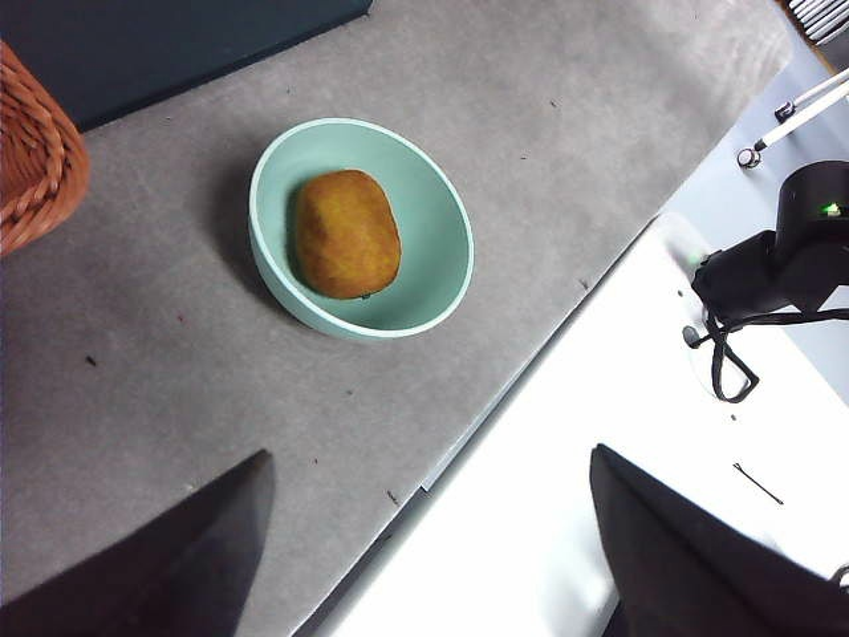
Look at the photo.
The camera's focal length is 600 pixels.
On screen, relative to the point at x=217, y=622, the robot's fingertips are higher.
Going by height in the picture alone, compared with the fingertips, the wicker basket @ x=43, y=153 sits higher.
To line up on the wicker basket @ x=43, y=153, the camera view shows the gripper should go up.
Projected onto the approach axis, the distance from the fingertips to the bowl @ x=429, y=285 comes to 8.6 inches.
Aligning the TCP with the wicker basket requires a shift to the left.
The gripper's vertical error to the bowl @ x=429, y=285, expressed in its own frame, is 1.2 inches down.
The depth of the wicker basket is 9.1 inches.
